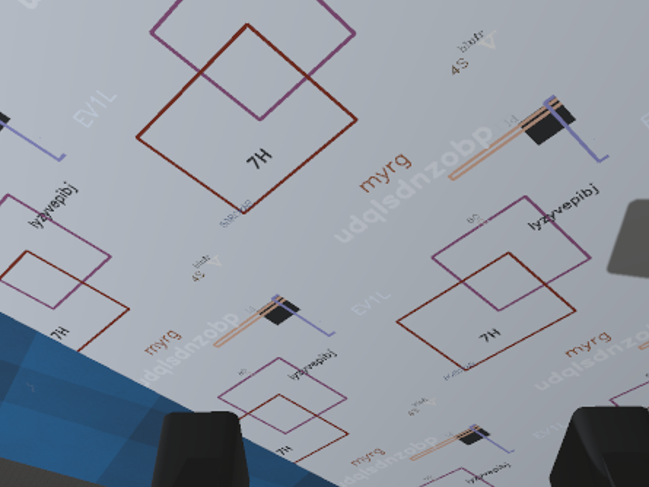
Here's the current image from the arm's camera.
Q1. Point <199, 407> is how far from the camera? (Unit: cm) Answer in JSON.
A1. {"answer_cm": 20.8}

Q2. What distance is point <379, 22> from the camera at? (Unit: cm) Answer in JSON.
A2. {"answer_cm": 12.8}

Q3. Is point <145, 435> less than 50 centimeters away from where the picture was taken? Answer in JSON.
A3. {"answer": true}

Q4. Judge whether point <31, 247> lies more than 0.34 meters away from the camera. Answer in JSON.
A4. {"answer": false}

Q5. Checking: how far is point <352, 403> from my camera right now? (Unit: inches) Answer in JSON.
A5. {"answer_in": 8.1}

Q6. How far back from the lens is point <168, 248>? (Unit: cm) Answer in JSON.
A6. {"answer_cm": 16.5}

